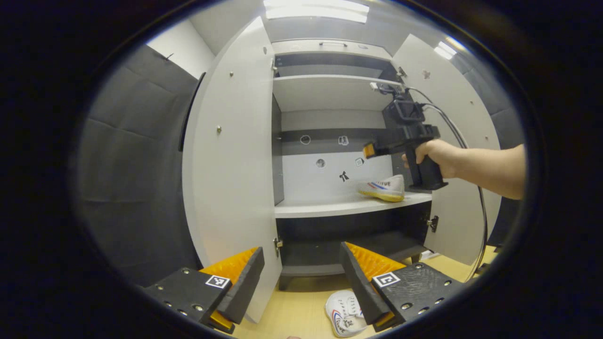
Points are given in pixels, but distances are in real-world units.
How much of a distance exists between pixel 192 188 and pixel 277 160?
0.391 m

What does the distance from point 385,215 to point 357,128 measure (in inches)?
18.04

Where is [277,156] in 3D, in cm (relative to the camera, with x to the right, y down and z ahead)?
(-7.7, -5.8, 49.7)

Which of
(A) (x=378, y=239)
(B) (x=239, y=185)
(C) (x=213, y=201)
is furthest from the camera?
(A) (x=378, y=239)

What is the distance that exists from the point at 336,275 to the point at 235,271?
35.6 centimetres

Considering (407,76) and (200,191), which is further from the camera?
(407,76)

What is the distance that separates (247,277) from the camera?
0.081 metres

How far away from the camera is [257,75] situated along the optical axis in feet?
0.838

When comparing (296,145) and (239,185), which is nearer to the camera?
(239,185)

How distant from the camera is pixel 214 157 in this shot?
0.131 meters

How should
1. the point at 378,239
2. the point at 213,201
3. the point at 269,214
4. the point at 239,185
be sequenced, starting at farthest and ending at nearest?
the point at 378,239 > the point at 269,214 > the point at 239,185 > the point at 213,201

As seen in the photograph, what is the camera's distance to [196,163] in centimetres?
10.3

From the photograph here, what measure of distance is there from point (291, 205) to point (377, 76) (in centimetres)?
73.3

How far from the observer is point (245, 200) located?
0.652 ft

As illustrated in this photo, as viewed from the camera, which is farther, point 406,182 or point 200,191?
point 406,182

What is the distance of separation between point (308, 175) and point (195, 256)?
777mm

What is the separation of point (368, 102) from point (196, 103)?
2.130 feet

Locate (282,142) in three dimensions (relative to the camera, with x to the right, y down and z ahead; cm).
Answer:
(-7.4, -13.4, 58.9)

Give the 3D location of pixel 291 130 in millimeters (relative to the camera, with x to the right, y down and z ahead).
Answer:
(-37, -194, 595)

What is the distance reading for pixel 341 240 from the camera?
51.1 cm

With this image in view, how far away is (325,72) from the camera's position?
1.746 ft

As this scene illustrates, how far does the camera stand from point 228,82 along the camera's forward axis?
5.65 inches

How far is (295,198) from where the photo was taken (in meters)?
0.580
